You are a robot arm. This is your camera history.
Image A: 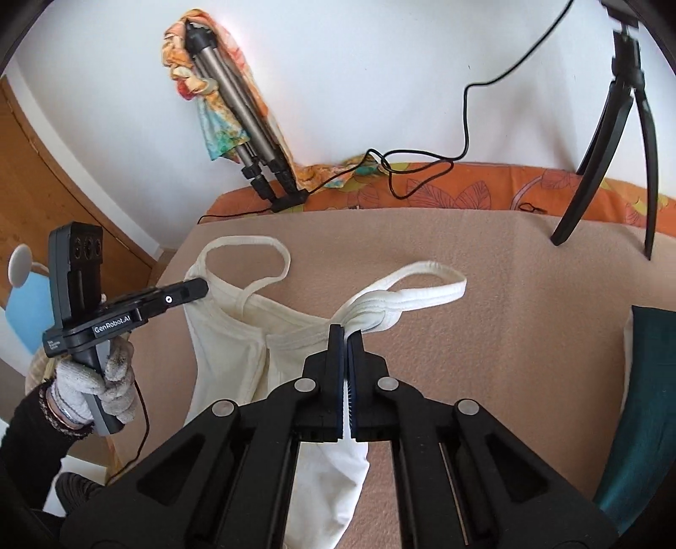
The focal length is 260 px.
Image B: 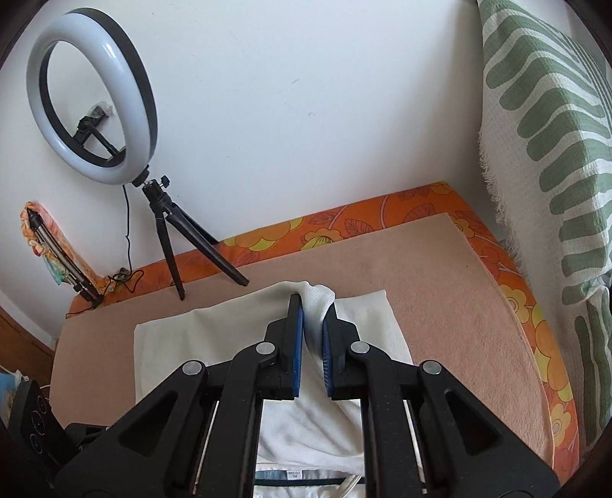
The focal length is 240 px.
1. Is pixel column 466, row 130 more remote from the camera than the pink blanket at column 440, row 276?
yes
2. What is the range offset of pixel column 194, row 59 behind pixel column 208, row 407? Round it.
15 cm
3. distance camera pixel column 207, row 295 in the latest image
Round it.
36 cm
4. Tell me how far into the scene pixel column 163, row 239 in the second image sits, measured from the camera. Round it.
30 cm
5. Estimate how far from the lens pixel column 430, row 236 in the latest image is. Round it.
33 cm
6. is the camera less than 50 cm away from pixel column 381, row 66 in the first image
yes
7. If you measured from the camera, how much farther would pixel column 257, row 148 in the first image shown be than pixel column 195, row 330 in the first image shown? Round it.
11 cm
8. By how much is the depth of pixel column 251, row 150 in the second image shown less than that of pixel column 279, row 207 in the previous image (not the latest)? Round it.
5 cm
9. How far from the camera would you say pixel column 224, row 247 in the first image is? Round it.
39 cm
